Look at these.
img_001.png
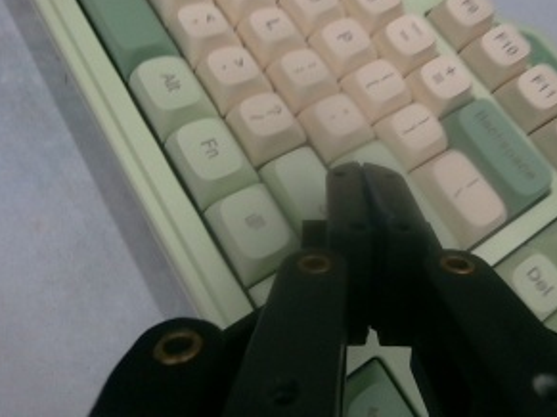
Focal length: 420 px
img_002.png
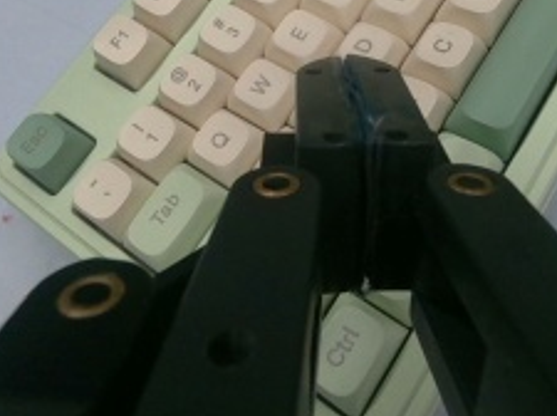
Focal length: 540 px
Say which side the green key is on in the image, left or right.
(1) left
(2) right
1
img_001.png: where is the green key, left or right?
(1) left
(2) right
2
